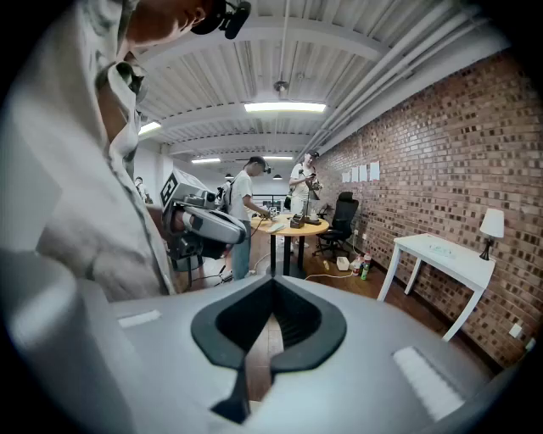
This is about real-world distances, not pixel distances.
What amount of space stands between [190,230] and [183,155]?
18.537 feet

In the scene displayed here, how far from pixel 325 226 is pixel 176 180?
52.15 inches

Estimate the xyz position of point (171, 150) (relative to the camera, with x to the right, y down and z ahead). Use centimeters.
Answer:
(-355.4, -219.8, 356.1)

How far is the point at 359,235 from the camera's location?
2036 millimetres

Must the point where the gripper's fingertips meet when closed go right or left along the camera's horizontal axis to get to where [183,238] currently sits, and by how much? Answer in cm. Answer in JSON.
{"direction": "left", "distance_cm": 14.7}

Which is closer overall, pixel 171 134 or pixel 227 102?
pixel 227 102

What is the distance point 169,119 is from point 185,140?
1499 mm

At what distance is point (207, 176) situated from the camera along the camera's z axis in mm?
4788

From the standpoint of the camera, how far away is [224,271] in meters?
1.686

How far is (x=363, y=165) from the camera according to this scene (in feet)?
6.019

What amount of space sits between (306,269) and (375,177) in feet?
5.627

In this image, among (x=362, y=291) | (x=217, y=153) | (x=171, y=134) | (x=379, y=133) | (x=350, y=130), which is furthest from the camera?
(x=217, y=153)

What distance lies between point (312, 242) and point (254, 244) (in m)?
1.200

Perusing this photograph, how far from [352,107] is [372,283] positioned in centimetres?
260.8

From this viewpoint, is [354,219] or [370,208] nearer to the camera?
[370,208]

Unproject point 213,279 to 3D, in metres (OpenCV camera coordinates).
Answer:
(-0.794, 0.893, 1.513)

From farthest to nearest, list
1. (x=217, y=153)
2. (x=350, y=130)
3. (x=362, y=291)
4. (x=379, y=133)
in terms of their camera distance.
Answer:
(x=217, y=153)
(x=350, y=130)
(x=379, y=133)
(x=362, y=291)

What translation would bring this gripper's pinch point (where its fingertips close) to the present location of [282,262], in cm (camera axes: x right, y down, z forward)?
(15.1, 71.2, 178.5)

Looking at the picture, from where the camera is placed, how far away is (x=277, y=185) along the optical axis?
4.865 metres

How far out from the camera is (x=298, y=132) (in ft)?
11.983

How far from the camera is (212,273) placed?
5.369ft

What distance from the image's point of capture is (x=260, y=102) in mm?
1450

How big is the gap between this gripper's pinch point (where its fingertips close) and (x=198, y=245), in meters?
0.165

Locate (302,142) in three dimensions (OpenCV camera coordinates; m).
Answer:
(0.925, -2.180, 3.648)

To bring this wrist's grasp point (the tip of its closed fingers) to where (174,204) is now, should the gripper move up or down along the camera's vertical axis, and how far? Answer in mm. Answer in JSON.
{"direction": "up", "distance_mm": 66}

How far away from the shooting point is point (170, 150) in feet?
11.717
